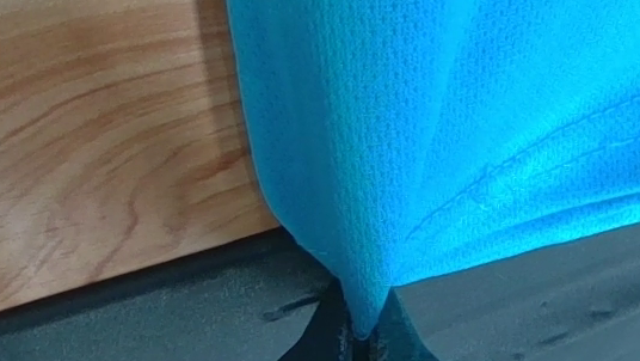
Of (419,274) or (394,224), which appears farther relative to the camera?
(419,274)

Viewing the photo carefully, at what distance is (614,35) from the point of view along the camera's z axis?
13.2 cm

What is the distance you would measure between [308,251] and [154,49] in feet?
0.167

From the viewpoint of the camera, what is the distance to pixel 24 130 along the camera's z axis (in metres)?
0.105

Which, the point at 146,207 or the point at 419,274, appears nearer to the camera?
the point at 146,207

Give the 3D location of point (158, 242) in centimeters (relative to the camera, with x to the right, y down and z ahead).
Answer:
(-2.6, 1.0, 12.7)

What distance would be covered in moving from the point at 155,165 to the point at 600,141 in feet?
0.278

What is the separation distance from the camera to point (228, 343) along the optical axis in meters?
0.147

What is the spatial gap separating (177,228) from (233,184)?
0.012 m

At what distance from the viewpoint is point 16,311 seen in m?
0.125

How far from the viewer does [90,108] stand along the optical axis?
10.7 centimetres

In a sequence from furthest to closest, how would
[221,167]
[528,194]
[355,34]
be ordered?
[528,194]
[221,167]
[355,34]

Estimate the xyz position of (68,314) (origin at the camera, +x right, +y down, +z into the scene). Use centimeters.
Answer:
(-4.0, 2.2, 12.7)

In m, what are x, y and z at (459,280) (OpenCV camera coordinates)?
(0.030, 0.021, 0.164)

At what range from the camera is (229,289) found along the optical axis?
0.138 metres

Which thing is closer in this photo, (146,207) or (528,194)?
(146,207)

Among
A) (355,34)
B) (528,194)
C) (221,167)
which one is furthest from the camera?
(528,194)

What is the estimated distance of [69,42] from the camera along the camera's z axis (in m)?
0.100

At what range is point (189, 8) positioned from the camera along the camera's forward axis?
4.07 inches

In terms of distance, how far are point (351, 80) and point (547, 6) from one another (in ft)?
0.122

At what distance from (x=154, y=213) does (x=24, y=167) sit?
0.071ft

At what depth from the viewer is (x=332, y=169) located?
11.5cm
